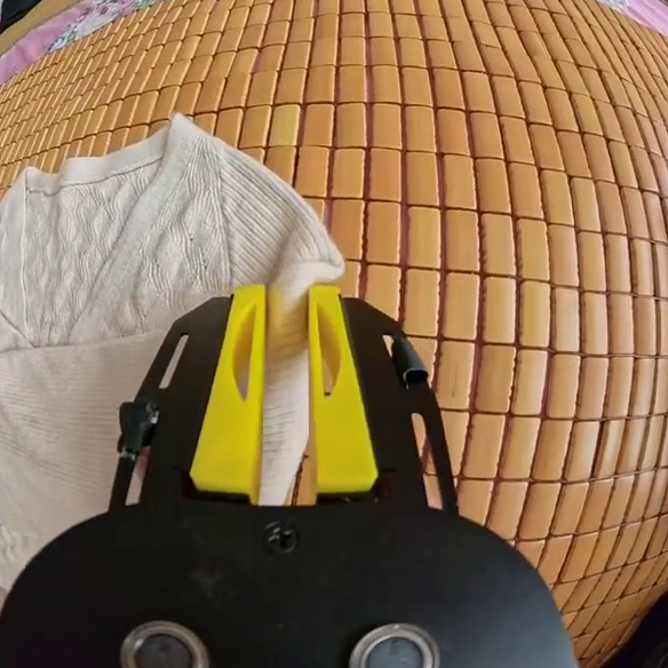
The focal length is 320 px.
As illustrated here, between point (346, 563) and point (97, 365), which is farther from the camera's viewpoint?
point (97, 365)

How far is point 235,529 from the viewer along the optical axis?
0.048 meters

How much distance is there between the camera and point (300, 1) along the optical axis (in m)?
0.197

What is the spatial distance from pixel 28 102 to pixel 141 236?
0.407 meters

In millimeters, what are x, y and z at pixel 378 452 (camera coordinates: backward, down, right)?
(-70, 26, 10)

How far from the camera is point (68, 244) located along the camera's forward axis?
7.96 inches

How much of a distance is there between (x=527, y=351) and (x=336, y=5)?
0.318 metres

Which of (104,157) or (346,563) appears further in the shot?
(104,157)

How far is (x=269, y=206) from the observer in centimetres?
17.8

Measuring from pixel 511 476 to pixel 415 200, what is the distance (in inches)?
6.74

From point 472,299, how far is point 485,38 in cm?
22.2

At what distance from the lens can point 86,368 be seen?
0.633 ft

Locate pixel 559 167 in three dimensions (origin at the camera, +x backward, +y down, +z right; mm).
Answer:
(-170, -103, 157)

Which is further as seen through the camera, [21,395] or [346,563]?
[21,395]

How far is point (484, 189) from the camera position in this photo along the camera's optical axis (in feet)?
0.577

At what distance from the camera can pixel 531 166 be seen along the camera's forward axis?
0.567 ft

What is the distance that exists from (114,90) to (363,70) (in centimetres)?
25.5

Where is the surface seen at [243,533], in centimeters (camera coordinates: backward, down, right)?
(-4.8, 3.4, -1.4)

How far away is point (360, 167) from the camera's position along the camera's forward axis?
0.602ft

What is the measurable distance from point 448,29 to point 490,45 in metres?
0.037

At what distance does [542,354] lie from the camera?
169 millimetres
